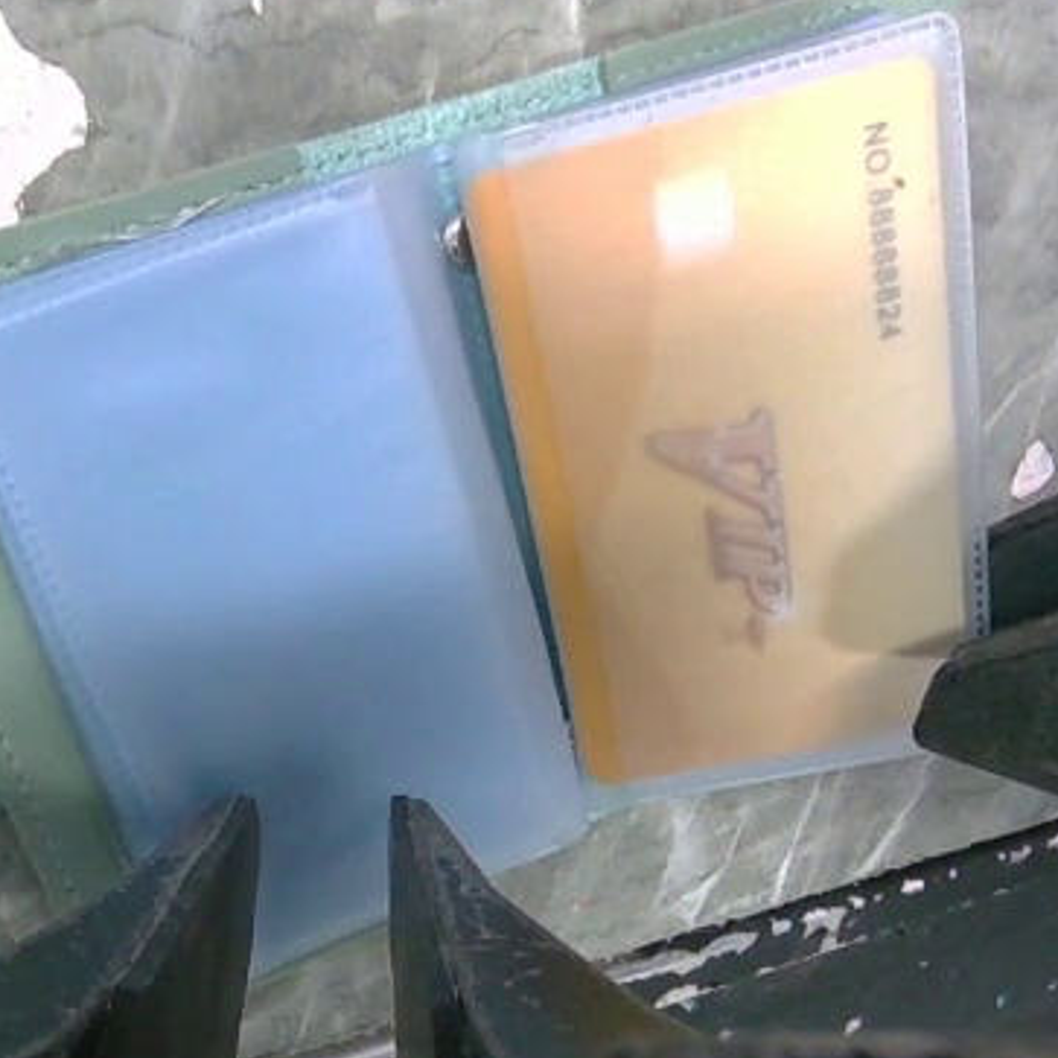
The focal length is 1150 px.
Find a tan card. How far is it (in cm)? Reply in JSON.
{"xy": [718, 287], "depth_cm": 14.0}
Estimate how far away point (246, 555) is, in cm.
13.5
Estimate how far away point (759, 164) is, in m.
0.134
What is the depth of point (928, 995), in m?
0.229
